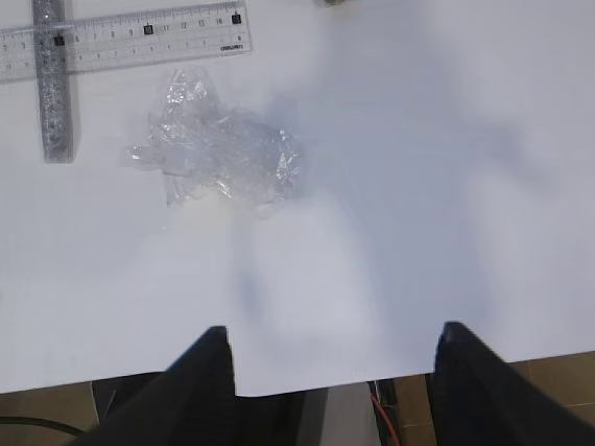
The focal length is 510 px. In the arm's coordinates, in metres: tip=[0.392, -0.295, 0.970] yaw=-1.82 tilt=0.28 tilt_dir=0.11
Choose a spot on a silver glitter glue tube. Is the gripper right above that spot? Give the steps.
Silver glitter glue tube: pixel (58, 117)
Where the gripper would land: (355, 221)
Offset right in the picture ≈ -0.173 m
Offset up in the picture ≈ 0.060 m
Picture right, in the arm's axes = (cos(yaw), sin(yaw)) = (cos(-1.82), sin(-1.82)) = (-0.247, -0.969)
Picture up, in the arm's axes = (-sin(yaw), cos(yaw)) = (0.969, -0.247)
Move = offset right × picture right + offset up × picture up = -0.173 × (-0.247, -0.969) + 0.060 × (0.969, -0.247) = (0.101, 0.153) m
Target = tip + move = (0.392, -0.295) + (0.101, 0.153) = (0.493, -0.142) m
Length of the move = √(0.101² + 0.153²) = 0.183 m
Lined up (within 0.02 m)? 0.183 ≥ 0.02, so no
